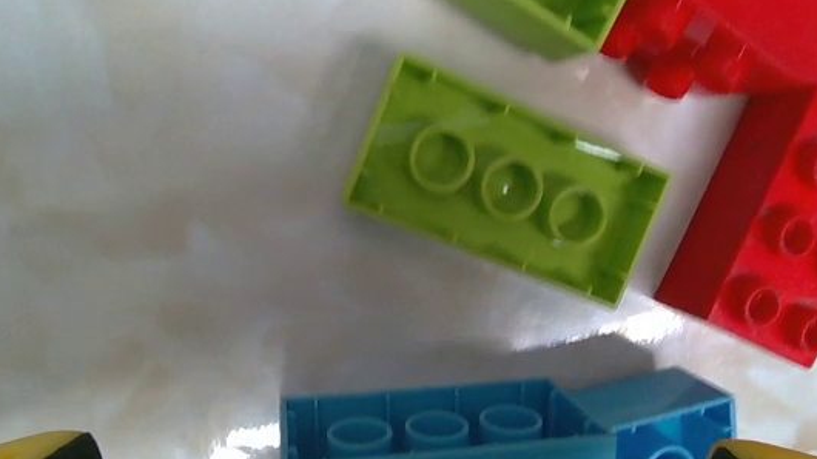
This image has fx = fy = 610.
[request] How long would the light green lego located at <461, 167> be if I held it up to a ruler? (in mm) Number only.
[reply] 63
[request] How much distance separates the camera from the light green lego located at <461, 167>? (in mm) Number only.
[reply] 123
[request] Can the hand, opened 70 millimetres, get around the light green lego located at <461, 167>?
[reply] yep
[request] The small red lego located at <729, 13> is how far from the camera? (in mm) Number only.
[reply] 107
